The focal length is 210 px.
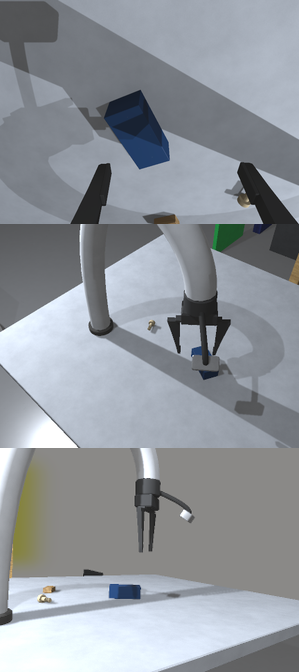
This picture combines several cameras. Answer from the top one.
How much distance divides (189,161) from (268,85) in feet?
0.549

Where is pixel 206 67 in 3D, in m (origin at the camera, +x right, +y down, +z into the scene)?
(0.071, -0.055, 0.266)

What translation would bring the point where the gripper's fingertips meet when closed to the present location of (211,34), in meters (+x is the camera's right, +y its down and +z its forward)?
(0.055, -0.127, 0.100)

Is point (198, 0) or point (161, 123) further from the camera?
point (161, 123)

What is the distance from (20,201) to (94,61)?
0.359m

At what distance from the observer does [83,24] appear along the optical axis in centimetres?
24.1

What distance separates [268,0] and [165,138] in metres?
0.215

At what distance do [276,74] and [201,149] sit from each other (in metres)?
0.151

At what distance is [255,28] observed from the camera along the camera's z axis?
0.783 feet

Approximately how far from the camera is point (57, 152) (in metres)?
0.356

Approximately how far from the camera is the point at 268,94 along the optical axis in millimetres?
284

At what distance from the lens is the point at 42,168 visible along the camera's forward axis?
0.379 meters

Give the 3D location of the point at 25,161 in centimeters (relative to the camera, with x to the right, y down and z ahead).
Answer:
(-21.6, 8.6, 37.0)

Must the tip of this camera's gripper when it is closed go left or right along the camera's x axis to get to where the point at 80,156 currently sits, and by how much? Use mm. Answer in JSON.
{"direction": "left", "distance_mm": 134}

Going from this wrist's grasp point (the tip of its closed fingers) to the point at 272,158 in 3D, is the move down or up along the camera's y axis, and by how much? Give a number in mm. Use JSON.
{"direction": "down", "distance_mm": 40}

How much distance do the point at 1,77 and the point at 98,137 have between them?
0.154 meters

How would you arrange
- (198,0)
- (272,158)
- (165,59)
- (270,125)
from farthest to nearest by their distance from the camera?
(272,158)
(270,125)
(165,59)
(198,0)

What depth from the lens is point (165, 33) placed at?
244 mm

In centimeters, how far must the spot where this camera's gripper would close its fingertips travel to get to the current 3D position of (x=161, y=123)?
17.4

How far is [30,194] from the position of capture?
1.388ft

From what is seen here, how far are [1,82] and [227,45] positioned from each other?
11.67 inches

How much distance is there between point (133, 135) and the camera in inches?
10.93

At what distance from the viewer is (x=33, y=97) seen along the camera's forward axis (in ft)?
0.976

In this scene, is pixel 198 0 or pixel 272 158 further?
pixel 272 158

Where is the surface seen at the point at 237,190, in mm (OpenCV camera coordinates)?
(164, 147, 398)

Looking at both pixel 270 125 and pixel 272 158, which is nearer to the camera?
pixel 270 125

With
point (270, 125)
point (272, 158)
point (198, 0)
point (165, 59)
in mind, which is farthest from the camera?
point (272, 158)
